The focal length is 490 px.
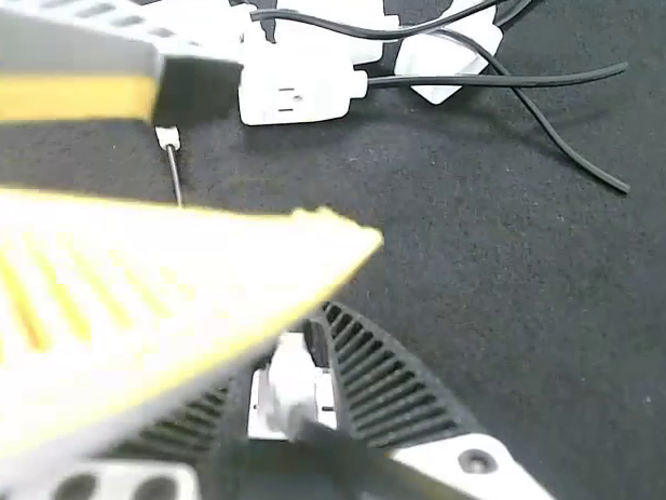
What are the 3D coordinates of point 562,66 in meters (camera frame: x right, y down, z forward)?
(0.118, -0.094, 0.253)

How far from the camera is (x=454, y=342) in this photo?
0.613 feet

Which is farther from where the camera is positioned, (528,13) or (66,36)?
(528,13)

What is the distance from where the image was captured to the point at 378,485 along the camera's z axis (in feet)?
0.252

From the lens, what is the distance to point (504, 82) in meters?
0.214

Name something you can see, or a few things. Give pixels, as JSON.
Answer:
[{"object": "white two-prong plug", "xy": [282, 392]}]

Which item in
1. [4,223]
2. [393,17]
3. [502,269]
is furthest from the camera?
[393,17]

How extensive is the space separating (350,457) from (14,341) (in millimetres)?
58

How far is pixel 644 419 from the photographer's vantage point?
0.182 m

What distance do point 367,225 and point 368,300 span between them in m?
0.033

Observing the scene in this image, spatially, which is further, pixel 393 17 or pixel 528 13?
pixel 528 13

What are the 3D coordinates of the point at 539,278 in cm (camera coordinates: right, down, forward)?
(8.4, 1.1, 20.1)

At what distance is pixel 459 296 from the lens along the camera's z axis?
7.67 inches

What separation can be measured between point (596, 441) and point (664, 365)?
44 mm

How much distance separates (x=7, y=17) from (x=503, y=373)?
6.99 inches

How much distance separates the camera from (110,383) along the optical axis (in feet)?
0.133

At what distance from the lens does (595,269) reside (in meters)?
0.206

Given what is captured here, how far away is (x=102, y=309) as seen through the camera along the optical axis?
4.4cm
